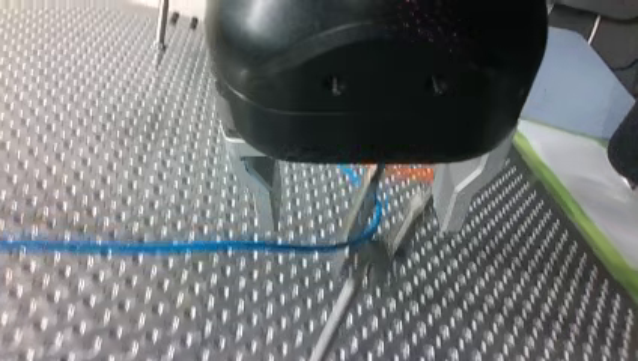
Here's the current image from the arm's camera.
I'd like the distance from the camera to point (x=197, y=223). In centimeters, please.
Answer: 36 cm
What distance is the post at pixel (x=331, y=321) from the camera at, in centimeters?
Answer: 23 cm
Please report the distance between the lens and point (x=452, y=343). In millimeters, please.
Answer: 344 mm
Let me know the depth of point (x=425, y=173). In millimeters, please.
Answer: 553 mm
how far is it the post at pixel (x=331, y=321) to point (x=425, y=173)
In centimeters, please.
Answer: 35 cm
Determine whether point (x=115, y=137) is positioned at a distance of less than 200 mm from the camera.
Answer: no
